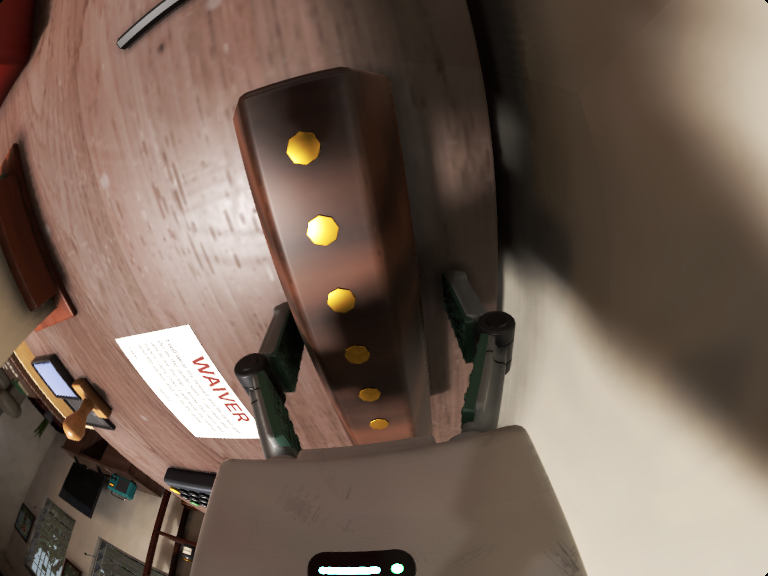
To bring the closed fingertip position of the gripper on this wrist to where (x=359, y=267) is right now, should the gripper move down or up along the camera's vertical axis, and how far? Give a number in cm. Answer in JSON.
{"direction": "up", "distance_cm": 2.0}

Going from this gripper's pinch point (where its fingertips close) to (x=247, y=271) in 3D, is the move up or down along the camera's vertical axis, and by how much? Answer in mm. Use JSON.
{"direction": "up", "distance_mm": 23}

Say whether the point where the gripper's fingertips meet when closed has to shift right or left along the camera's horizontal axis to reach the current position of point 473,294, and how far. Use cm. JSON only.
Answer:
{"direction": "right", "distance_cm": 5.0}

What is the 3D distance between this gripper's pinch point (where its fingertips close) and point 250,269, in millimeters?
76

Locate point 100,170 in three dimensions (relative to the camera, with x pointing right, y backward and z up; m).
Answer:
(-0.187, -0.112, 0.078)

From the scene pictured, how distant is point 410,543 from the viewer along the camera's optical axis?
3.6cm

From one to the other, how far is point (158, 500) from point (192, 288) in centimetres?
262.8

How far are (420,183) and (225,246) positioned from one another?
4.57 inches

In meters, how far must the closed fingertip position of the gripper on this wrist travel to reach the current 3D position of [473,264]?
0.068

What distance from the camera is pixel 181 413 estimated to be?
0.229 metres

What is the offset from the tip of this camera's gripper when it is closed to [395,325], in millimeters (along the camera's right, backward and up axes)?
(11, 53, 0)

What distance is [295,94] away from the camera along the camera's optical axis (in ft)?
0.207

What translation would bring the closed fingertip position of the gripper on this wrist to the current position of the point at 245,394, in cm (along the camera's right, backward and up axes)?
(-11.1, -5.6, -7.7)

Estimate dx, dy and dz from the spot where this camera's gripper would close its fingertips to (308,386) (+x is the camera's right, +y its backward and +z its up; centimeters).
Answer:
(-5.2, -5.3, -6.4)

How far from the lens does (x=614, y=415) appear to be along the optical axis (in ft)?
0.335

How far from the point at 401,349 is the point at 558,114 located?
13.6cm

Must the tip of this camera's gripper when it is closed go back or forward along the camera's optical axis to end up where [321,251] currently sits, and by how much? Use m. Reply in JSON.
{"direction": "back", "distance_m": 0.071}

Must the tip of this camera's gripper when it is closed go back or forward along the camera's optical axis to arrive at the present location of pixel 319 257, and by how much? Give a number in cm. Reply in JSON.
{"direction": "back", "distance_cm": 7.0}

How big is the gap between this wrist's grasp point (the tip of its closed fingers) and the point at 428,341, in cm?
5.8

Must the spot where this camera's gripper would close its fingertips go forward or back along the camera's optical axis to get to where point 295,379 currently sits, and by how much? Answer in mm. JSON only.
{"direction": "back", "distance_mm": 26}
